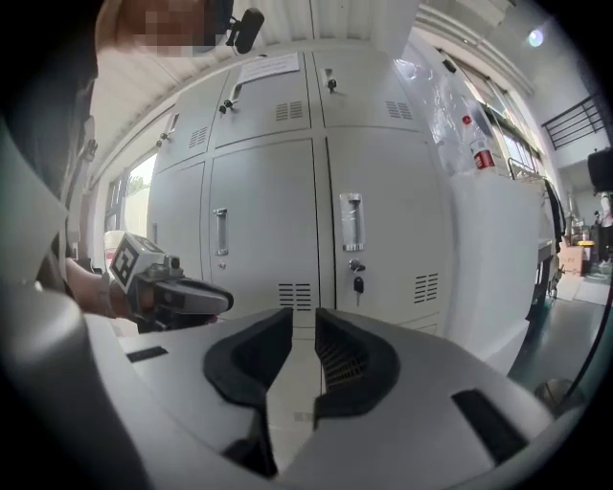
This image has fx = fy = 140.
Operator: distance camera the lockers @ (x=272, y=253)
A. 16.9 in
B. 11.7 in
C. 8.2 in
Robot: B.
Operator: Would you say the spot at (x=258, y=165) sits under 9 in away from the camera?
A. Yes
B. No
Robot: B.
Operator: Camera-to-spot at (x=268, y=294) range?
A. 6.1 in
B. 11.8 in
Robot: B.
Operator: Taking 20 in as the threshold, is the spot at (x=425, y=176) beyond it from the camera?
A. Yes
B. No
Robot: B.
